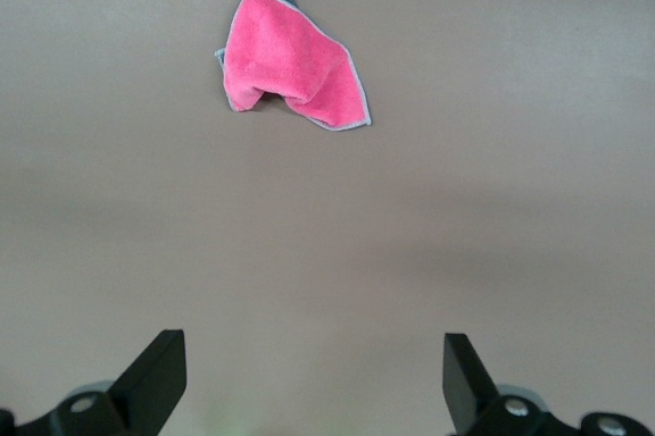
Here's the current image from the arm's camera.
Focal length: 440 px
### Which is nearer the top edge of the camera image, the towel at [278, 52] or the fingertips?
The towel at [278, 52]

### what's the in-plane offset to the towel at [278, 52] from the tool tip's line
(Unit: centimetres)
Left: 6.3 centimeters and up: 16.5 centimeters

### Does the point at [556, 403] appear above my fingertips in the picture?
No

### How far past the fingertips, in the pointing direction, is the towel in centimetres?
Approx. 34.8 centimeters

